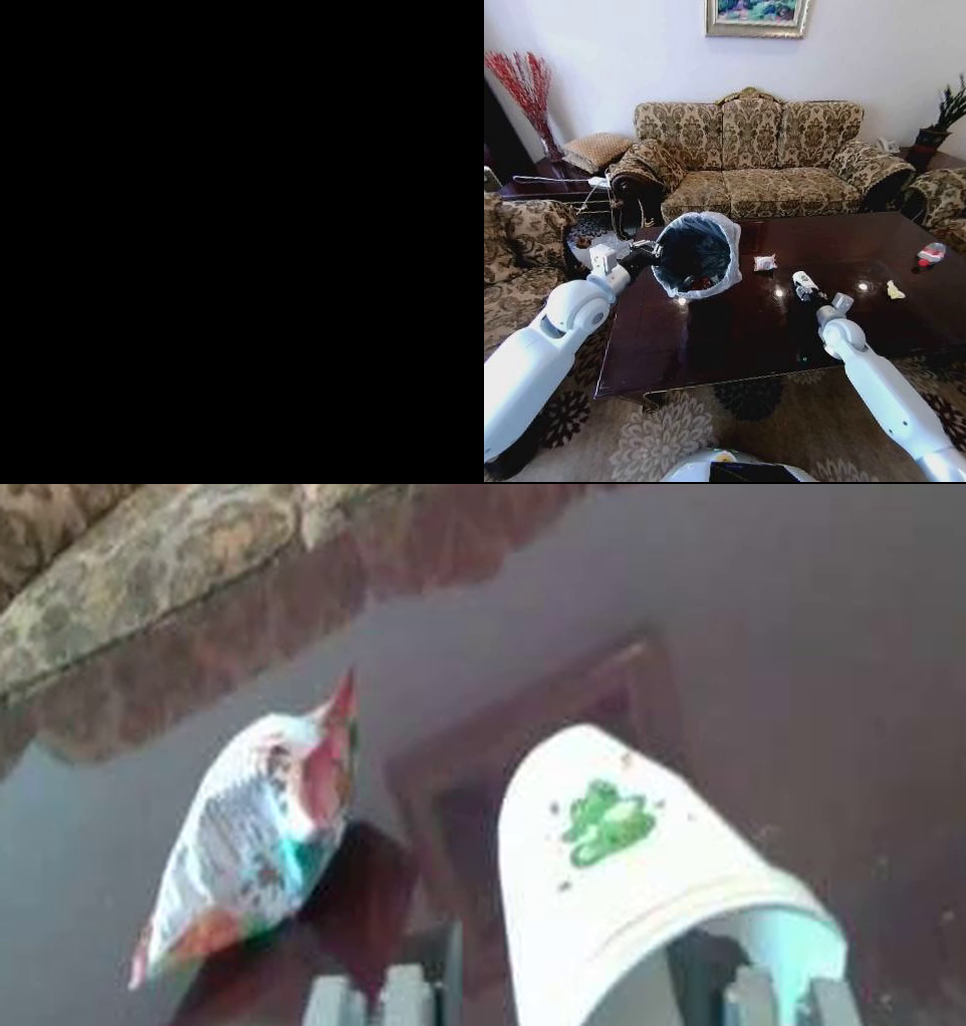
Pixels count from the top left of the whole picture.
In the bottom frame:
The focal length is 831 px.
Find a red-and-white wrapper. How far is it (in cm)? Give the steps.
Location: (251, 827)
Opposite edges: (190, 809), (325, 867)
Apparent size = √((325 − 190)² + (867 − 809)²) = 147 px
Physical size ≈ 5.6 cm
Depth = focal length × physical size / apparent size = 831 × 5.6 / 147 = 31.7 cm
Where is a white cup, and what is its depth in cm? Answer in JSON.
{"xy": [619, 878], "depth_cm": 20.9}
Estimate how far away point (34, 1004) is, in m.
0.38
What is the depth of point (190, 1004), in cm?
34.2
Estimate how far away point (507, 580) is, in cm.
54.4
